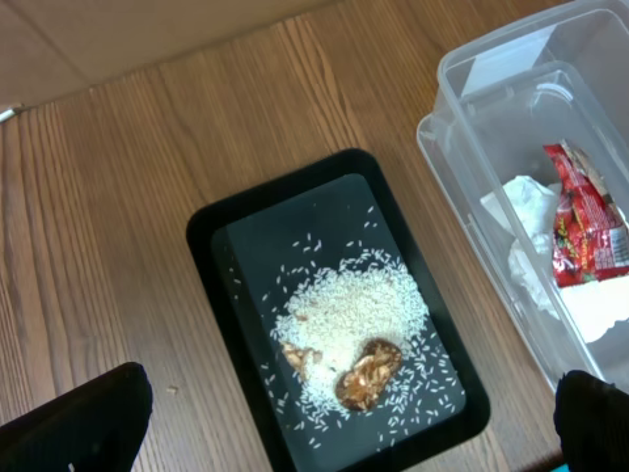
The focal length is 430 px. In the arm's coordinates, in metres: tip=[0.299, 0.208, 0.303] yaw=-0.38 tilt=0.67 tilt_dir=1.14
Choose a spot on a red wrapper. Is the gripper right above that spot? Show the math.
Red wrapper: at (594, 251)
Going straight down, the gripper lands at: (338, 344)
Offset right in the image ≈ 0.215 m
Offset up in the image ≈ 0.080 m
Image right, in the arm's axes = (cos(yaw), sin(yaw)) = (cos(-0.38), sin(-0.38)) = (0.929, -0.371)
Image up, in the arm's axes = (-sin(yaw), cos(yaw)) = (0.371, 0.929)
Move = offset right × image right + offset up × image up = 0.215 × (0.929, -0.371) + 0.080 × (0.371, 0.929) = (0.229, -0.005) m
New position = tip + move = (0.299, 0.208) + (0.229, -0.005) = (0.528, 0.203) m
Distance to move = √(0.229² + (-0.005)²) = 0.229 m
Lined up (within 0.02 m)? 0.229 ≥ 0.02, so no
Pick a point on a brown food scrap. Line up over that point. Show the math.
Brown food scrap: at (361, 386)
Going straight down, the gripper lands at: (338, 344)
Offset right in the image ≈ 0.020 m
Offset up in the image ≈ -0.035 m
Image right, in the arm's axes = (cos(yaw), sin(yaw)) = (cos(-0.38), sin(-0.38)) = (0.929, -0.371)
Image up, in the arm's axes = (-sin(yaw), cos(yaw)) = (0.371, 0.929)
Move = offset right × image right + offset up × image up = 0.020 × (0.929, -0.371) + (-0.035) × (0.371, 0.929) = (0.006, -0.040) m
New position = tip + move = (0.299, 0.208) + (0.006, -0.040) = (0.305, 0.168) m
Distance to move = √(0.006² + (-0.040)²) = 0.040 m
Lined up before the move (within 0.02 m)? 0.040 ≥ 0.02, so no
